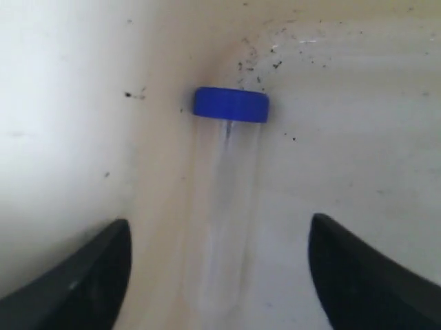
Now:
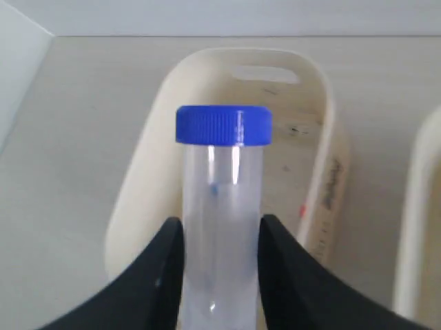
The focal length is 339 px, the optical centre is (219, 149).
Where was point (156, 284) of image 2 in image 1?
on the gripper
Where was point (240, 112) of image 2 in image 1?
moved
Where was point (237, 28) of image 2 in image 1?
out of view
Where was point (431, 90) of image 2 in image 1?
out of view
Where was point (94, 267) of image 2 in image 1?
out of view
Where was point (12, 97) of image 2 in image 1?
out of view
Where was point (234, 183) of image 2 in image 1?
moved
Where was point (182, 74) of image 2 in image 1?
out of view
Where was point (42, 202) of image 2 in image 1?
out of view
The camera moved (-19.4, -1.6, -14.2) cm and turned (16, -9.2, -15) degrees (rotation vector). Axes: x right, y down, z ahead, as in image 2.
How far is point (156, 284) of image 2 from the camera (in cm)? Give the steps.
In image 1: it moves with the camera, so can't triangulate
Depth ≈ 7.3 cm
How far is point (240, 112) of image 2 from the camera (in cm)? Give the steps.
In image 1: it moved, so can't triangulate
Depth ≈ 9.6 cm
